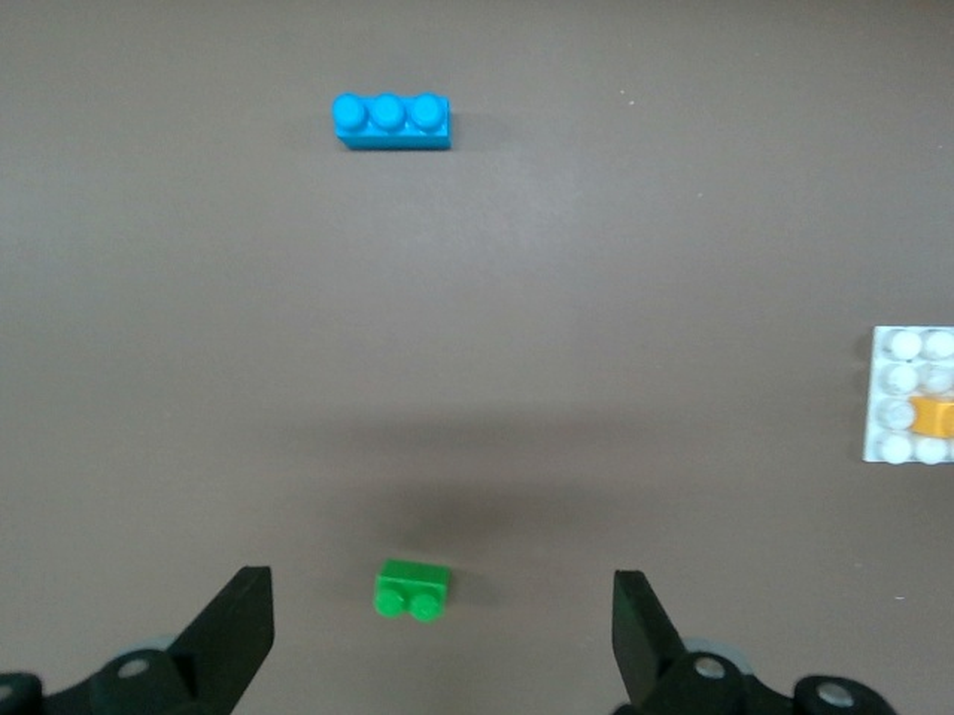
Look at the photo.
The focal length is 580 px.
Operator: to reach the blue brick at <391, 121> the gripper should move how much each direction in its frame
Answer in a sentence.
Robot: You'd move 2.6 in to the left, 9.2 in up and 13.1 in forward.
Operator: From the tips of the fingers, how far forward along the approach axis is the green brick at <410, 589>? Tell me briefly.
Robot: 13.8 in from the fingertips.
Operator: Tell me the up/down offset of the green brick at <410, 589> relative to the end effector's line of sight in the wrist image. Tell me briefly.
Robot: Target offset 6.9 in down.
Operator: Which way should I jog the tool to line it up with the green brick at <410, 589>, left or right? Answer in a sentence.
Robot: The answer is left.
